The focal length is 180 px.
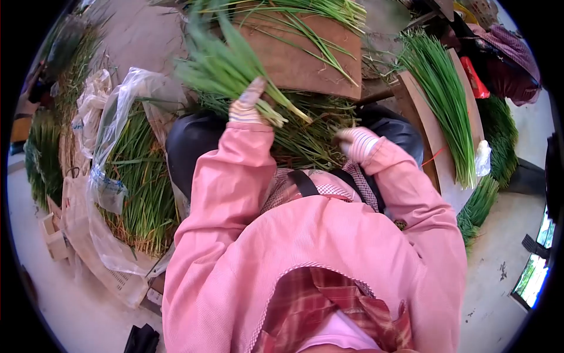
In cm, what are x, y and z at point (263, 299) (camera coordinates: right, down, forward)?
(-2.1, 12.4, 15.5)

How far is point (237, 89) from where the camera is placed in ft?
0.878

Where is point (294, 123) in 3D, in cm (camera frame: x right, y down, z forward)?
(3.1, -15.9, 50.6)

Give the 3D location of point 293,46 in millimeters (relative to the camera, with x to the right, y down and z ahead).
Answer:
(23, -316, 346)

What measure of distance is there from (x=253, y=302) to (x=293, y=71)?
0.428 m

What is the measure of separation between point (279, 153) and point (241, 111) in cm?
30.8

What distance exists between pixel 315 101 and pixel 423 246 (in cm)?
51.0

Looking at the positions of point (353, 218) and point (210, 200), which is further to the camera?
point (210, 200)

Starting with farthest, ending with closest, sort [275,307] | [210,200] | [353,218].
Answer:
1. [210,200]
2. [353,218]
3. [275,307]

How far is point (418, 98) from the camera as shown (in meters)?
0.353

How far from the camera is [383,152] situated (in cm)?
29.2

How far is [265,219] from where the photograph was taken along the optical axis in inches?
9.08

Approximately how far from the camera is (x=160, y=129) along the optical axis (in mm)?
410

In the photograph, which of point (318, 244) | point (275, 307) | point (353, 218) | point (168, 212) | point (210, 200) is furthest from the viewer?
point (168, 212)

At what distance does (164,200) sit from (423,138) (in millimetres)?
797

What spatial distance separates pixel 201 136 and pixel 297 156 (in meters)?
0.305

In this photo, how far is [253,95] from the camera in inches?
10.13

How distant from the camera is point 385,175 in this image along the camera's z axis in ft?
0.993

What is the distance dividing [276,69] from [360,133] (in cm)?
23.3

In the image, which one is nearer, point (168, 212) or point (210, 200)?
point (210, 200)

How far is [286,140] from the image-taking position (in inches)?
19.92

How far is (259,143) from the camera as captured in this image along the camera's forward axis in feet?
0.934

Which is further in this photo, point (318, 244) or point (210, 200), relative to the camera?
point (210, 200)
